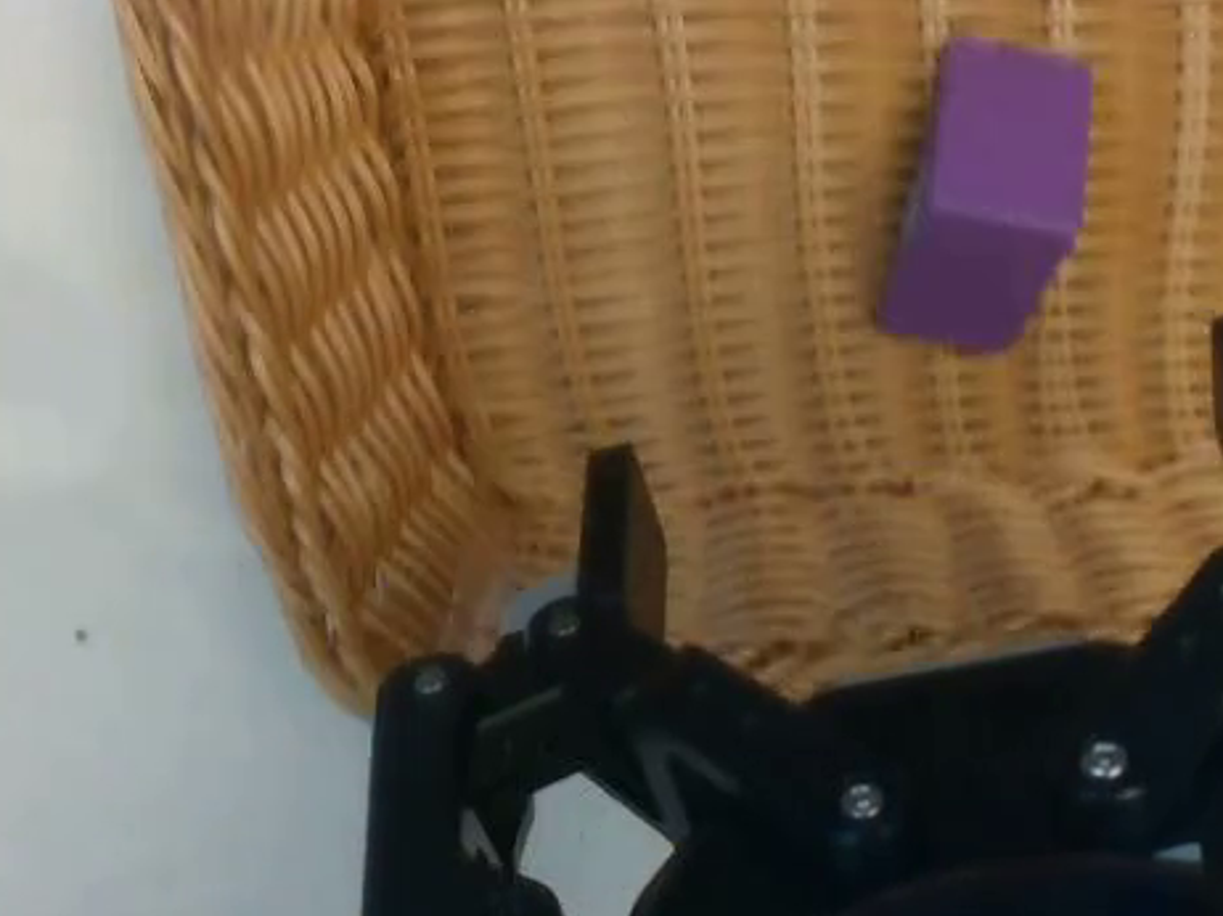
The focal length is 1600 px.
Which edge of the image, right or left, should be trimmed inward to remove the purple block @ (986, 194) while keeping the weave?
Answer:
right
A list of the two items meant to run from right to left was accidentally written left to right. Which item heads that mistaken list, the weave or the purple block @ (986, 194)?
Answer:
the weave
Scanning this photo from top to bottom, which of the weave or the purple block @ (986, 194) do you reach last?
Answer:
the weave
